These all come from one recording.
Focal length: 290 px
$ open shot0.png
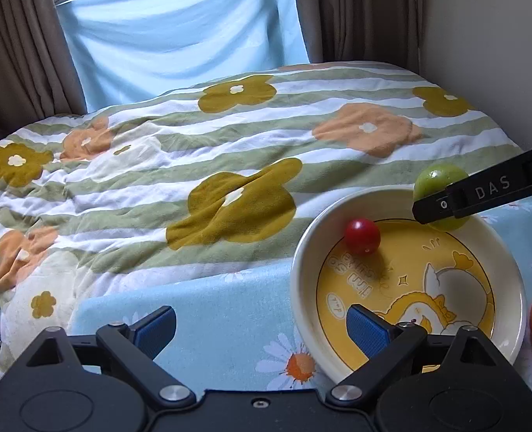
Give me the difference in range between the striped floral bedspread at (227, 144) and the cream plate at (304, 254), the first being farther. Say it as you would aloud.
twenty-one inches
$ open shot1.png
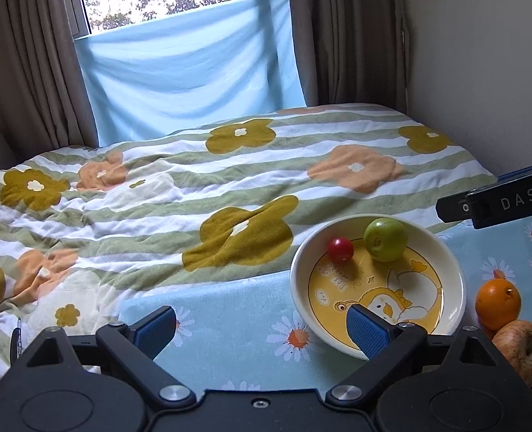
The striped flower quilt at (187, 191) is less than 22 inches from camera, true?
no
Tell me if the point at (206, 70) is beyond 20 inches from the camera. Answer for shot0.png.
yes
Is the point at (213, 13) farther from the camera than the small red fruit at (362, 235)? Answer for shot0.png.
yes
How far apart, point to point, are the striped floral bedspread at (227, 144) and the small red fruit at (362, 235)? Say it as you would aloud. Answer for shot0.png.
twenty-three inches
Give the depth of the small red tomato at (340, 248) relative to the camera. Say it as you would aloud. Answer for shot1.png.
thirteen inches
